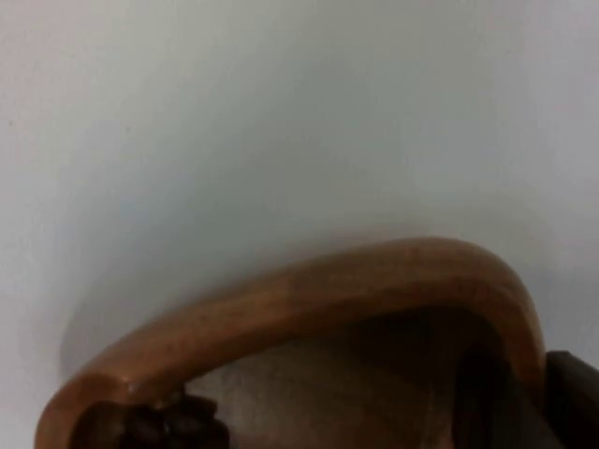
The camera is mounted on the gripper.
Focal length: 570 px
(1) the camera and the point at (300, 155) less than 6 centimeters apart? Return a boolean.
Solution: False
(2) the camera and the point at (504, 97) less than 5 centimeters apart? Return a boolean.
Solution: False
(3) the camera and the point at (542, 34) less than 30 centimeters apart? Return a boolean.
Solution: True
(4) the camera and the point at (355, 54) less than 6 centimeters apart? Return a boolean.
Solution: False
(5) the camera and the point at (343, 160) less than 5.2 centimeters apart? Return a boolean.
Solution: False
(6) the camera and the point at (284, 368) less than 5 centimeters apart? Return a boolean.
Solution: False
